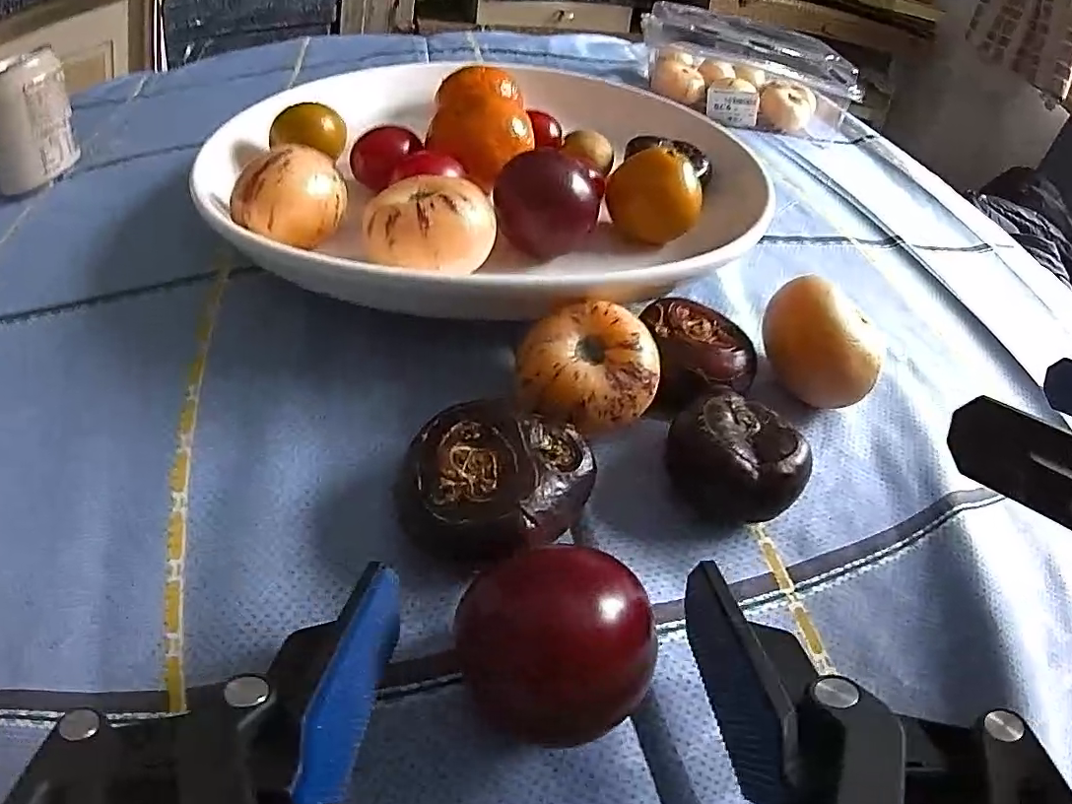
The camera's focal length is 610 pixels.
Question: How wide is the dark purple fruit at x=736, y=462 where the fingers would close on it in centimeters?
Answer: 3.8 centimeters

